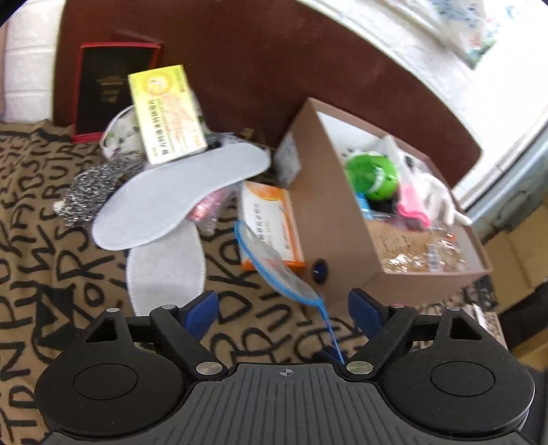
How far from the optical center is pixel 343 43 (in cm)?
26.4

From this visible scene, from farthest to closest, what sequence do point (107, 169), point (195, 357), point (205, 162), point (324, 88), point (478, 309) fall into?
point (478, 309), point (324, 88), point (205, 162), point (107, 169), point (195, 357)

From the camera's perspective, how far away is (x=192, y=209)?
25.0 centimetres

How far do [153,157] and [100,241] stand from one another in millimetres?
100

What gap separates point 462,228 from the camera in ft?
1.212

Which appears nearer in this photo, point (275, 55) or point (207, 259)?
point (207, 259)

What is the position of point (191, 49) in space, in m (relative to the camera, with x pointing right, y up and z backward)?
(-0.113, 0.224, -0.237)

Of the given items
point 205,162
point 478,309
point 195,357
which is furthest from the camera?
point 478,309

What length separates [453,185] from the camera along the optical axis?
545 millimetres

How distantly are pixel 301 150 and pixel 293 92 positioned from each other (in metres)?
0.091

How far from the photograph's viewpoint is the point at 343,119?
350 mm

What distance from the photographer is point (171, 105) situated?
23.5 centimetres

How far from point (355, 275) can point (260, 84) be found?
0.876 ft

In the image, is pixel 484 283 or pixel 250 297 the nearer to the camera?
pixel 250 297

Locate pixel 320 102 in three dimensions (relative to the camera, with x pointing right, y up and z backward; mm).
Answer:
(50, 181, -320)

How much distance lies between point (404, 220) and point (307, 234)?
5.35 inches

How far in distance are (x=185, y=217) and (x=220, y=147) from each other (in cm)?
10.0

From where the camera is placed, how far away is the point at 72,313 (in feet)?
0.480

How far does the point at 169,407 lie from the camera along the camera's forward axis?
0.043m

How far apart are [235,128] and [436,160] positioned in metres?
0.419

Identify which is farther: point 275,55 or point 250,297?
point 275,55

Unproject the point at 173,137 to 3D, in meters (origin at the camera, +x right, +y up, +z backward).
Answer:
(-0.118, 0.101, -0.241)

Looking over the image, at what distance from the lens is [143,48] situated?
0.673 feet
